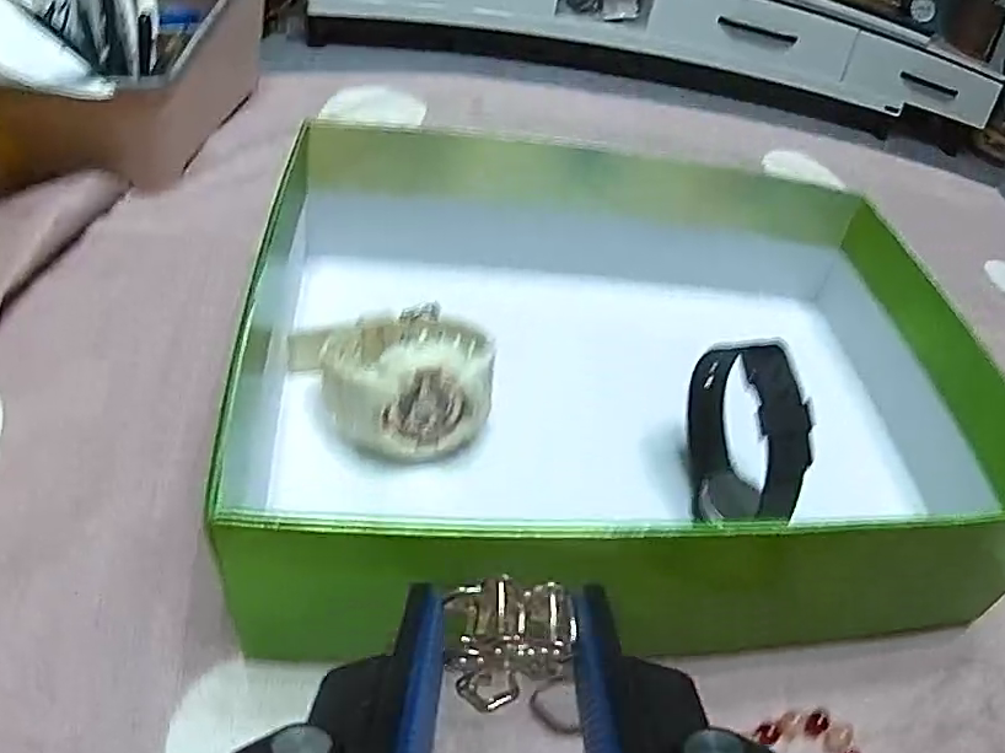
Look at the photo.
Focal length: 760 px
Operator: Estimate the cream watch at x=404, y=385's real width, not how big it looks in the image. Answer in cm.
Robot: 6.0 cm
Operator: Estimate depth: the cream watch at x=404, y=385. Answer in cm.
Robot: 24.5 cm
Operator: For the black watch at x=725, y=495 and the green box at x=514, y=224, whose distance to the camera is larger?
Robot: The green box
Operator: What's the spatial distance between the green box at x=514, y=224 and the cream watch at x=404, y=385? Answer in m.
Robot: 0.127 m
